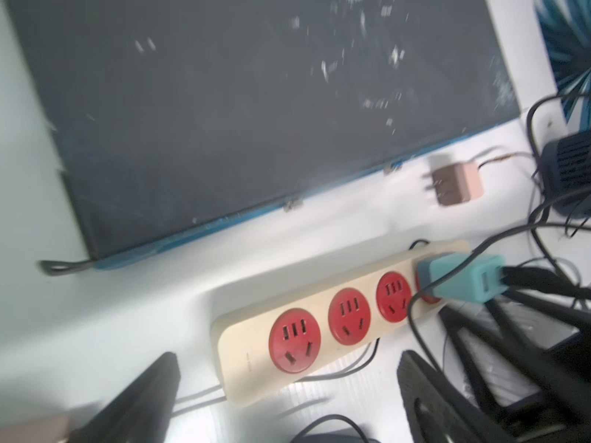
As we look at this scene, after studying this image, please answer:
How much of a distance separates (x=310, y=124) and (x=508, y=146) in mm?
366

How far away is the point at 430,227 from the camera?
278 mm

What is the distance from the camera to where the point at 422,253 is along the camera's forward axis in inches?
8.90

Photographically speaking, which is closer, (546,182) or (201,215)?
(201,215)

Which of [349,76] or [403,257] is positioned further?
[403,257]

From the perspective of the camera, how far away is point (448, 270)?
190 millimetres

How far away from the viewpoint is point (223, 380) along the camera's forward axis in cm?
14.2

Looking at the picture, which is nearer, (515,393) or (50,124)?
(50,124)

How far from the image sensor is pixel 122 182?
11.8cm

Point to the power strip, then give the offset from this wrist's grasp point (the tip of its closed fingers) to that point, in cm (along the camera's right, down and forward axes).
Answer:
(237,346), offset (-3.2, 2.0, 5.2)

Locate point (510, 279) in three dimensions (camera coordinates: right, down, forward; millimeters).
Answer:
(149, 38, 177)

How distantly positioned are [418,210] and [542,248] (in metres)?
0.247

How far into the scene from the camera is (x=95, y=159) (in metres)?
0.114

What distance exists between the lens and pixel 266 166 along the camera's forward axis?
153 mm

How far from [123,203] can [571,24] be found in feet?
2.529

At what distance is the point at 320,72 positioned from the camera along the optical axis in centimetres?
18.1

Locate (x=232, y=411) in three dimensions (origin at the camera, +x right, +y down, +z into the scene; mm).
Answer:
(-43, 121, 168)

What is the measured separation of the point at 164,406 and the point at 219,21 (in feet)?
0.613
